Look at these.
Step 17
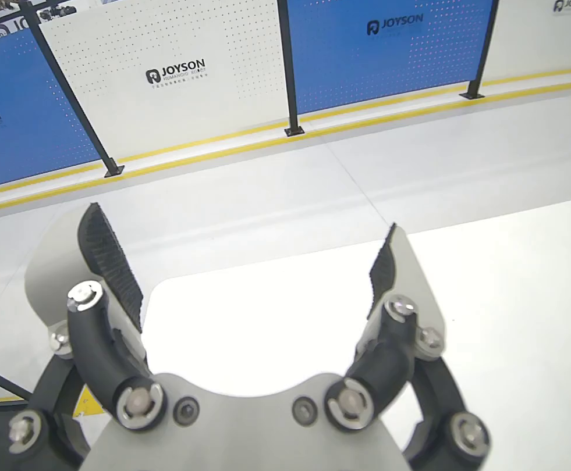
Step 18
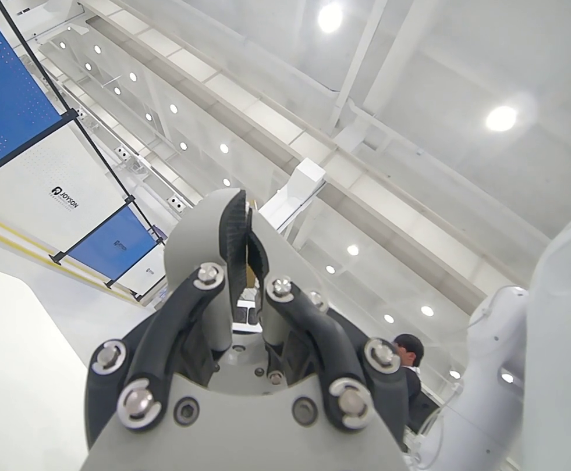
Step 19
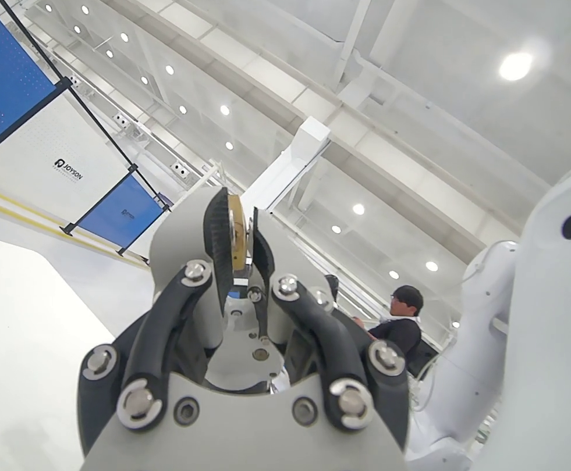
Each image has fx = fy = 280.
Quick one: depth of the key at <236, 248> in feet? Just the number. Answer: 0.5
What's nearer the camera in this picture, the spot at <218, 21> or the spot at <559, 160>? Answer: spot at <559, 160>
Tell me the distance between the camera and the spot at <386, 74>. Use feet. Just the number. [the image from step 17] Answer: 6.5
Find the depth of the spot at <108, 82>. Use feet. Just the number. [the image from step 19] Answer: 21.4
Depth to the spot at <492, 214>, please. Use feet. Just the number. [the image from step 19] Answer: 16.2
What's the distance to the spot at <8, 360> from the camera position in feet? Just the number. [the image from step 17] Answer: 3.3
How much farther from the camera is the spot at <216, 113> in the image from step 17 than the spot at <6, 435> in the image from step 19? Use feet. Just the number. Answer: 5.5
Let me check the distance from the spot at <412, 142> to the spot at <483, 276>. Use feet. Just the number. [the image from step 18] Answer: 7.7
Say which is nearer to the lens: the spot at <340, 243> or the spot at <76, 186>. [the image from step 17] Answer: spot at <340, 243>
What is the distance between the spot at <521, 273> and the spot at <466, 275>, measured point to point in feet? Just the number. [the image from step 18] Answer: 2.8
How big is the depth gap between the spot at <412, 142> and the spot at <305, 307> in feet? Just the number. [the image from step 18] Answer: 13.5
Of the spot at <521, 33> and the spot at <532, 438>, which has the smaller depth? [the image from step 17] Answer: spot at <532, 438>
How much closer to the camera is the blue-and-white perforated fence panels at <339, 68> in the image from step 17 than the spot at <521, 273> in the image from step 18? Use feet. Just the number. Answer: 8.6
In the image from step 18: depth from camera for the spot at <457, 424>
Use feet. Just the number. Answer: 1.4
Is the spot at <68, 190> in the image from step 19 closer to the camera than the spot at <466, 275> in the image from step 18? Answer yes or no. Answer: yes
